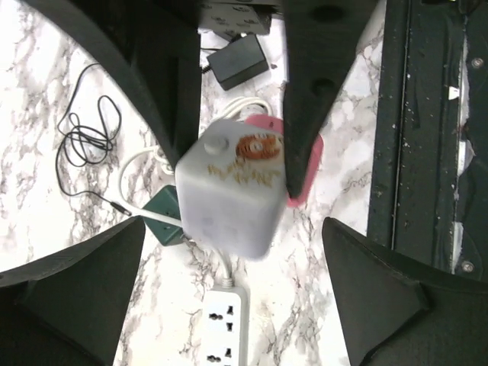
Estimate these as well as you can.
**Would the tool's pointing direction hit within 0.008 metres of the pink adapter at 263,121? Format: JSON**
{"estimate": false}

**The white power strip at 226,305, left of the hand or right of it? Format: JSON**
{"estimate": "left"}

